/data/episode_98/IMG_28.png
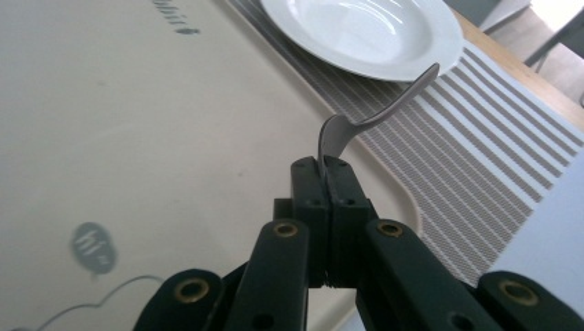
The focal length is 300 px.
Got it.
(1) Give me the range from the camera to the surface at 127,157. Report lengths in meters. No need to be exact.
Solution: 0.19 metres
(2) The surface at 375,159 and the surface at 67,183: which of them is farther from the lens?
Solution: the surface at 375,159
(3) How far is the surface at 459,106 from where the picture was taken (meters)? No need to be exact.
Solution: 0.30 metres
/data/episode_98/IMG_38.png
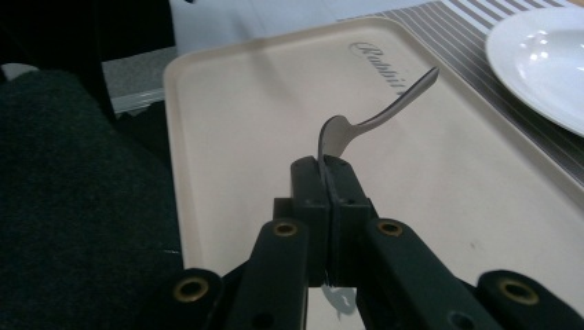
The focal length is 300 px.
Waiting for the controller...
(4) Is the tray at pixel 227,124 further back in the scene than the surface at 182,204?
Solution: yep
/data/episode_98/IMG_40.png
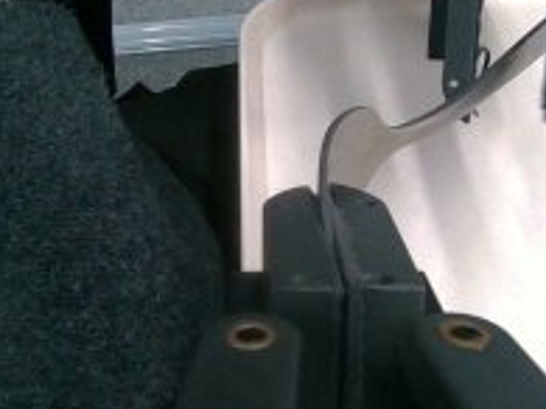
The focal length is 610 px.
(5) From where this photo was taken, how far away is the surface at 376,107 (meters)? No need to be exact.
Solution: 0.26 metres
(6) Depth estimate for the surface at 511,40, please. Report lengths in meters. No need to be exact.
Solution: 0.28 metres
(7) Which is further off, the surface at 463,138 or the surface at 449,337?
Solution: the surface at 463,138
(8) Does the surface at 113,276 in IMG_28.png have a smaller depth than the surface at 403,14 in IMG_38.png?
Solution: yep
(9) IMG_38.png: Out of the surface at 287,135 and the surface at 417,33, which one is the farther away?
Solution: the surface at 417,33
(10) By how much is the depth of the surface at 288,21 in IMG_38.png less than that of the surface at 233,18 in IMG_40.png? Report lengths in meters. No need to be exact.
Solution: 1.12 metres
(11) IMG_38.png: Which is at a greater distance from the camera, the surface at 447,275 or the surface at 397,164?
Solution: the surface at 397,164
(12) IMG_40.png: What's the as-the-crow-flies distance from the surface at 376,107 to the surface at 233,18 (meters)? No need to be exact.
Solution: 1.31 metres
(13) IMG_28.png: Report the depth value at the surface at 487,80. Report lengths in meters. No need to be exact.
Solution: 0.33 metres
